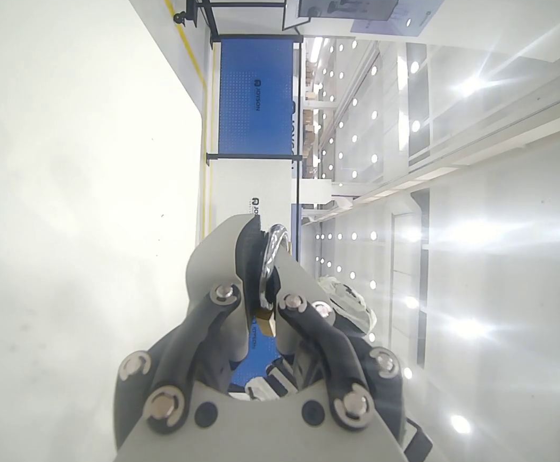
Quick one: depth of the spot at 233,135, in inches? 131.5 inches
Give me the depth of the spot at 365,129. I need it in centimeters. 617.5 centimeters
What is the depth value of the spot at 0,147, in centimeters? 16.2 centimeters
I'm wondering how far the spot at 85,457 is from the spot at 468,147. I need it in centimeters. 486.9 centimeters
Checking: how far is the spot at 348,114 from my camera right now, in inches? 273.2 inches
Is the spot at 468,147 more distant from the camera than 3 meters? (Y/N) Y
